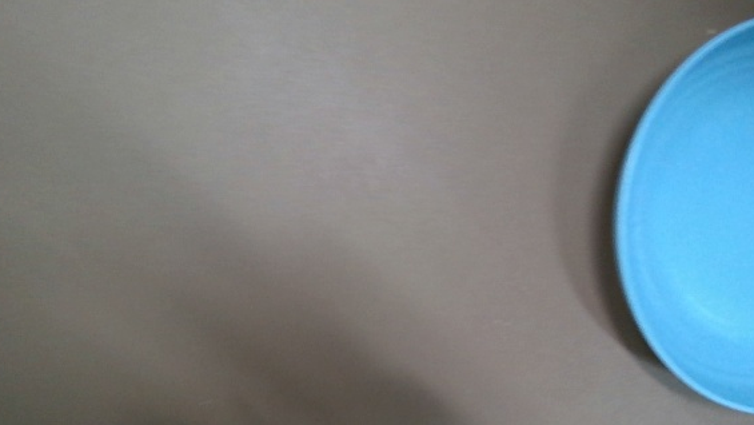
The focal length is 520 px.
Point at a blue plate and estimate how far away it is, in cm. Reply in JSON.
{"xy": [715, 195], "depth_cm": 26.6}
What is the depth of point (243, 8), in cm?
22.8
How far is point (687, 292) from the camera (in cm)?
26.8
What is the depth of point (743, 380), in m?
0.266
